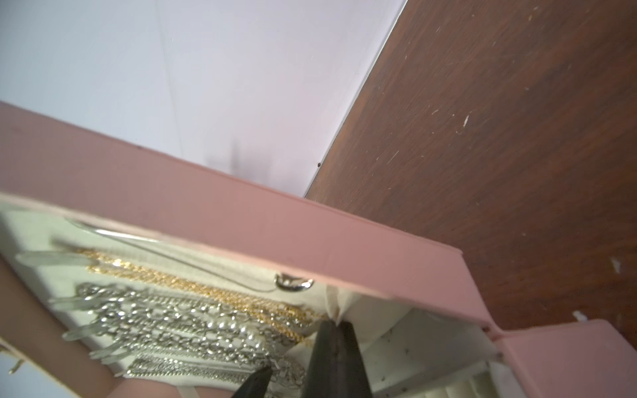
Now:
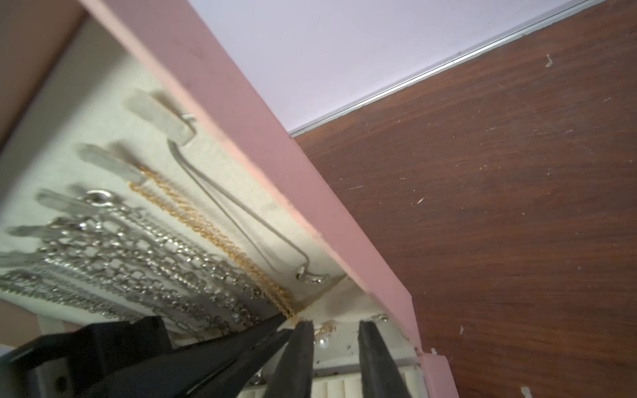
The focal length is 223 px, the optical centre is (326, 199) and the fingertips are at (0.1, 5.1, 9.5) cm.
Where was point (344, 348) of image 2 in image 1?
[402, 353]
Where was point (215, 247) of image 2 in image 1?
[193, 293]
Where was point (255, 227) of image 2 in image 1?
[202, 255]
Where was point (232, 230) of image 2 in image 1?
[188, 270]
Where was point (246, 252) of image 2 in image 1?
[219, 286]
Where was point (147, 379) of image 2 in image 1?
out of view
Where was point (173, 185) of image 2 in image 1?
[113, 253]
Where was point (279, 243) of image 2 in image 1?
[235, 262]
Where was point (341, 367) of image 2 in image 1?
[407, 380]
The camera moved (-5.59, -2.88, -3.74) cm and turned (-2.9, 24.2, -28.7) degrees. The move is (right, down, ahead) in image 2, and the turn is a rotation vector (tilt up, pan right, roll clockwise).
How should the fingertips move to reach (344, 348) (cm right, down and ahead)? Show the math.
Match in image 1: (402, 353)
Lens distortion: small
With the camera's turn undone = (402, 353) rotated by (2.9, -24.2, 28.7) degrees = (229, 334)
Shift in x = 229 − 344 = -115 px
Pixels from centre = 229 − 326 = -97 px
Depth = (focal length × move right − pixels from centre × move ahead) ÷ shift = (223 × (-5.59) − (-97) × (-3.74)) ÷ (-115) = (-1246.57 − 362.78) ÷ (-115) = -1609.35 ÷ (-115) = 14.0 cm
Right of the camera ≈ 1.1 cm
Down from the camera ≈ 8.7 cm
From the fingertips = (right, down, depth) − fingertips = (1.1, 8.7, 14.0) − (0.1, 5.1, 9.5) = (1.0, 3.6, 4.5) cm
If I closed now, would that point be between the fingertips? no
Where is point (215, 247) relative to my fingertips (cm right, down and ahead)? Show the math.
Match in image 1: (193, 293)
Lens distortion: small
With the camera's turn undone = (193, 293) rotated by (2.9, -24.2, 28.7) degrees = (-37, 182)
Shift in x = -37 − 215 = -252 px
Pixels from centre = -37 − 326 = -363 px
Depth = (focal length × move right − pixels from centre × move ahead) ÷ shift = (223 × (-5.59) − (-363) × (-3.74)) ÷ (-252) = (-1246.57 − 1357.62) ÷ (-252) = -2604.19 ÷ (-252) = 10.3 cm
Right of the camera = (x − centre x) × depth ÷ focal length = (215 − 326) × 10.3 ÷ 223 = -5.1 cm
Down from the camera = (y − centre y) × depth ÷ focal length = (247 − 199) × 10.3 ÷ 223 = 2.2 cm
From the fingertips = (right, down, depth) − fingertips = (-5.1, 2.2, 10.3) − (0.1, 5.1, 9.5) = (-5.2, -2.9, 0.8) cm
If I closed now, would that point be between the fingertips? no
